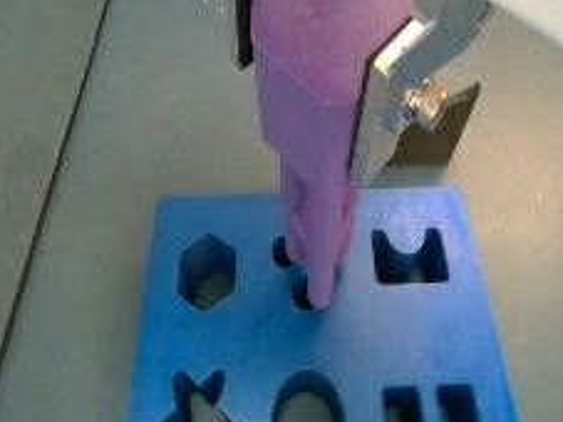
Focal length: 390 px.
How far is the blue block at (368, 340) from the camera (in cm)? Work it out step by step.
Actual size ≈ 22.4 cm
Endpoints: (140, 340), (494, 340)
Size in the image = 494 - 140 = 354 px
Depth = focal length · actual size / size in the image = 390 · 22.4 / 354 = 24.7 cm
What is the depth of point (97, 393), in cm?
28.0
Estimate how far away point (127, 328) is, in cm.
30.0
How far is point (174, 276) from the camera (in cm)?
26.4
